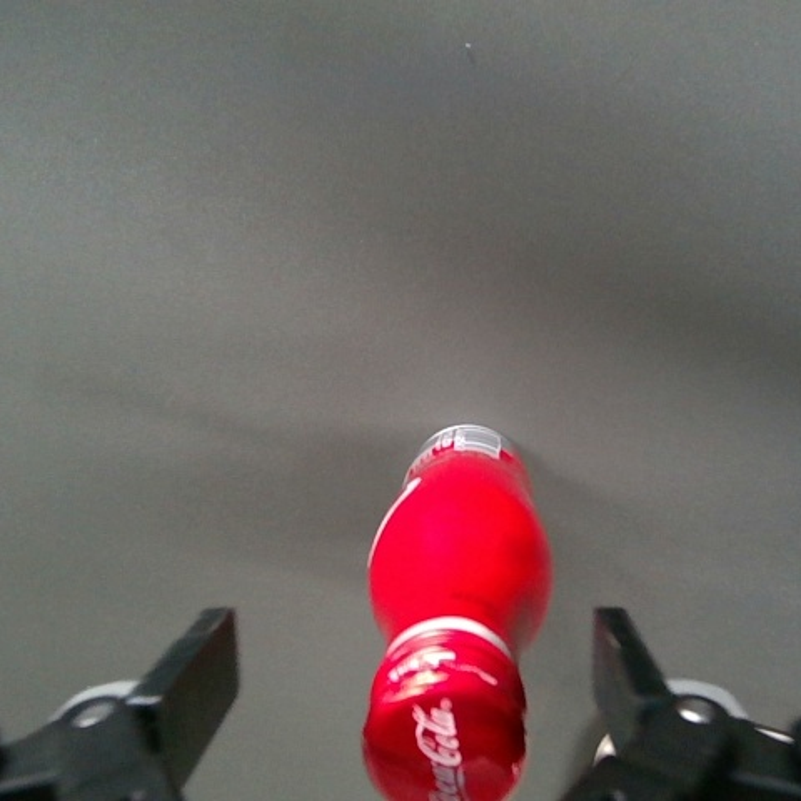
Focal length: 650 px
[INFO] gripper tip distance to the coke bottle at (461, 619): 3.3 centimetres.
